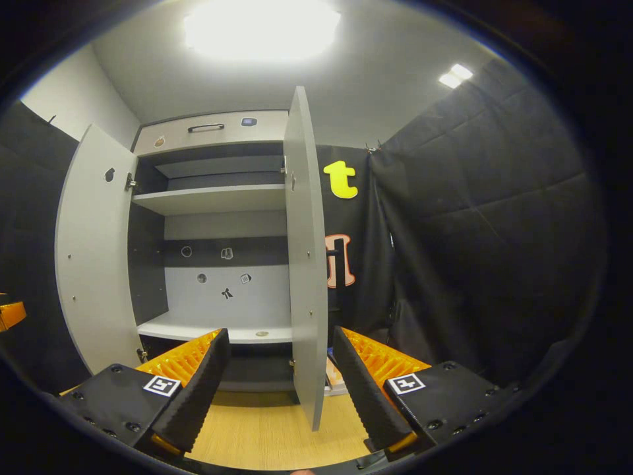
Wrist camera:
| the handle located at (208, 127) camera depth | 0.474 metres. |
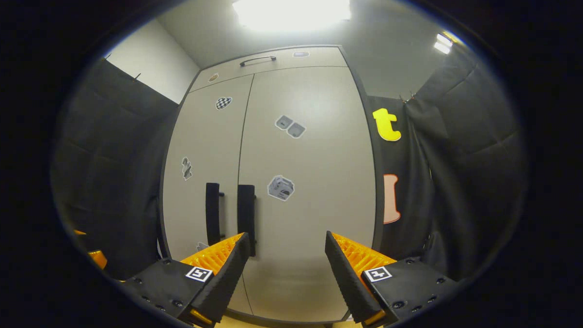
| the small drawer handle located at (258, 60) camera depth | 0.344 metres. |
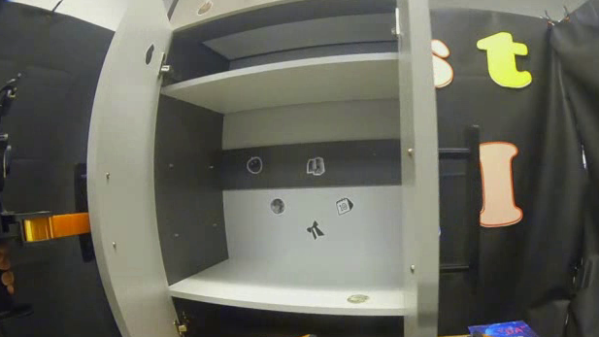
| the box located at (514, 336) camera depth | 0.510 metres. |
